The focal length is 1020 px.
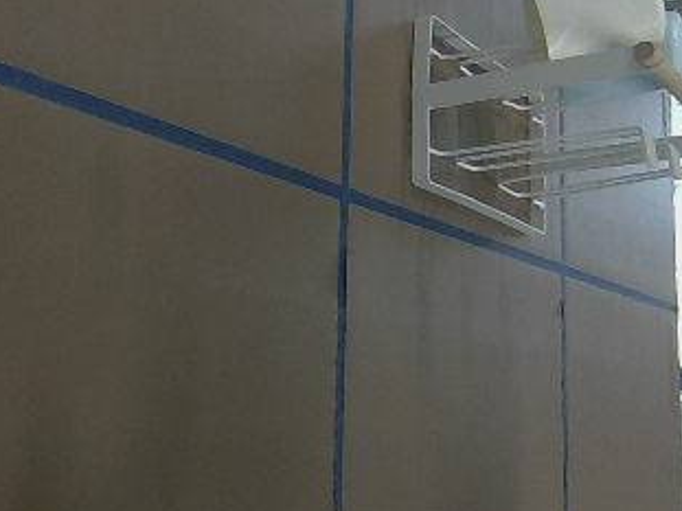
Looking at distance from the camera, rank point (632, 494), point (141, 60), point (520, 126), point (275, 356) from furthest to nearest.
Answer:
point (632, 494) → point (520, 126) → point (275, 356) → point (141, 60)

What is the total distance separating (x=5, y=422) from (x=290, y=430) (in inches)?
8.71

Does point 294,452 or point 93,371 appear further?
point 294,452

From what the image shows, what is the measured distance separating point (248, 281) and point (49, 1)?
0.203 meters

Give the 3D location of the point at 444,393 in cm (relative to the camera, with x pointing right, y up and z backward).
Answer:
(7.7, -10.5, -79.6)

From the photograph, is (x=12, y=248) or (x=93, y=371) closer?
(x=12, y=248)

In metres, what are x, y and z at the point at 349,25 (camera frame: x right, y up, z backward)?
(0.006, 0.159, -0.709)

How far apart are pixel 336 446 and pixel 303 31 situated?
0.876 feet

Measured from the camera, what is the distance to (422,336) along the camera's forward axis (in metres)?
0.770

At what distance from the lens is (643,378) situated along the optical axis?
121.8cm

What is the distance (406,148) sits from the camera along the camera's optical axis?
76.7 cm

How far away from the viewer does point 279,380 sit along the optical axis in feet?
2.014

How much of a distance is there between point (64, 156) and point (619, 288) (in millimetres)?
828

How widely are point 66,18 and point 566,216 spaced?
2.210 ft

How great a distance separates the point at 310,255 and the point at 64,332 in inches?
8.51

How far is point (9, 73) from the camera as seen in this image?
0.446 m

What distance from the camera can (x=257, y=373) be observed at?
1.951 ft

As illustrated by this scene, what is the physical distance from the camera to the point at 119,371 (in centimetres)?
49.6

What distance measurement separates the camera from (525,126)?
965 mm

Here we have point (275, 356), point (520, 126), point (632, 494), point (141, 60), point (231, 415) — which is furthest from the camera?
point (632, 494)

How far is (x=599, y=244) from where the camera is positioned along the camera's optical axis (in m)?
1.125

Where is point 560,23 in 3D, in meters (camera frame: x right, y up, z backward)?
(0.152, 0.164, -0.741)

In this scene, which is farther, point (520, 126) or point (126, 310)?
point (520, 126)
